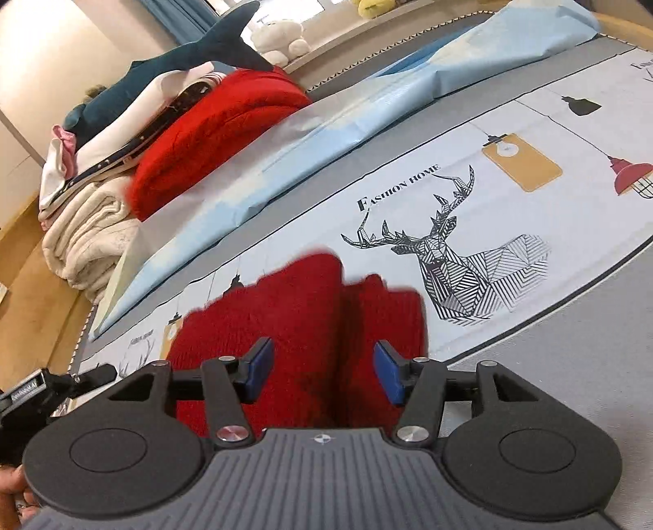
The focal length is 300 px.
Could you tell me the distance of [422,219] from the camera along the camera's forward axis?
33.2 cm

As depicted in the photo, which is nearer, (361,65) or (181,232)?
(181,232)

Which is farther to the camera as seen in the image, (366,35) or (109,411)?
(366,35)

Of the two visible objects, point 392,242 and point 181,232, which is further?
point 181,232

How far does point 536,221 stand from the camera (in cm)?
24.0

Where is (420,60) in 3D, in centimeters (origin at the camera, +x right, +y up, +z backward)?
(24.6, 54.4, -60.5)

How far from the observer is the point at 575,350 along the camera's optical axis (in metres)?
0.162

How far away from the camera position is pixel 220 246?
2.038 ft

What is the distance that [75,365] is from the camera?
0.868m

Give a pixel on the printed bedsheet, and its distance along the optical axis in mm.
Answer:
(510, 253), 242 mm

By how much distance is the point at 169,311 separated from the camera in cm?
58.4

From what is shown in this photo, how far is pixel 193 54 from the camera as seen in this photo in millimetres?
665

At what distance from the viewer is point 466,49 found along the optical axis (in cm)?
48.2

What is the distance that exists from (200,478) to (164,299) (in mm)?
691

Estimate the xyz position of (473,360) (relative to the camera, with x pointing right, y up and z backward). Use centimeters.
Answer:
(11.6, -6.6, -21.1)

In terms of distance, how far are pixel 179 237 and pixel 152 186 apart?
0.164m

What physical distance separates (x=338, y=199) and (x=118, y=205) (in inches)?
30.26

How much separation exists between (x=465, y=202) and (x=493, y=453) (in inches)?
12.31
